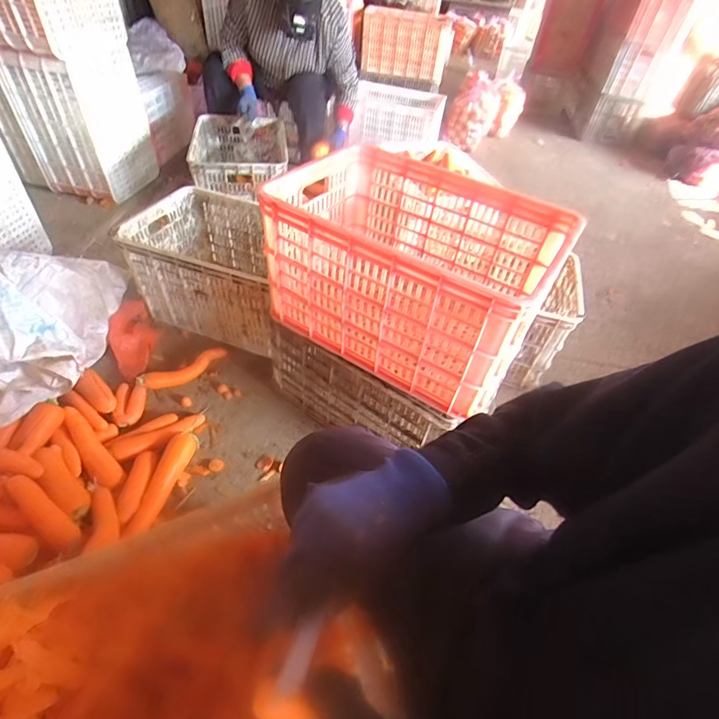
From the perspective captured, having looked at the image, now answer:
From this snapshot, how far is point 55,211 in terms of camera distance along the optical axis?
1.568 m

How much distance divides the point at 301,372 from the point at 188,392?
14.13 inches

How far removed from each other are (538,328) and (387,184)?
55.8cm

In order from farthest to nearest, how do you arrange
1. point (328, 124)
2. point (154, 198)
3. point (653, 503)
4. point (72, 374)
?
point (328, 124), point (154, 198), point (72, 374), point (653, 503)

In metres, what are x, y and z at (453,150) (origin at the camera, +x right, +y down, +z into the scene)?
(0.463, -1.035, 2.021)

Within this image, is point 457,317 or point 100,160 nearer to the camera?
point 457,317

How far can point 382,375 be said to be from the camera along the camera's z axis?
83.0 cm

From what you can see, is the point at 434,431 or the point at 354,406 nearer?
the point at 434,431

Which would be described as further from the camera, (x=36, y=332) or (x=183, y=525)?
(x=36, y=332)

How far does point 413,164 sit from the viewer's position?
903mm

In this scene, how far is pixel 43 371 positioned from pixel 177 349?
391 millimetres

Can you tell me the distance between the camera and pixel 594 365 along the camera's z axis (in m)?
1.481

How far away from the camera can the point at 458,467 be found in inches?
13.99

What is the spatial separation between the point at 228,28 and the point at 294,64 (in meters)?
0.346

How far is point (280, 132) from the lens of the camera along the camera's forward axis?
2122 mm

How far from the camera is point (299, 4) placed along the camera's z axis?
1.714 meters

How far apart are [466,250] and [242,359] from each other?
0.718 metres

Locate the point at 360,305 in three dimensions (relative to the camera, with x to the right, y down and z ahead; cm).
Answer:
(0.1, -9.7, 73.7)

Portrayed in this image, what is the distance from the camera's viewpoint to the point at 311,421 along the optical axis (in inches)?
42.99

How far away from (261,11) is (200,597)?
2.327m

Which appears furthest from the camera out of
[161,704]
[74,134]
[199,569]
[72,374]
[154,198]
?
[154,198]

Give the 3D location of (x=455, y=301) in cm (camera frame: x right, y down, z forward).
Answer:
(14.7, -8.9, 62.6)

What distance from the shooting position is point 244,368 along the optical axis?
1.225m
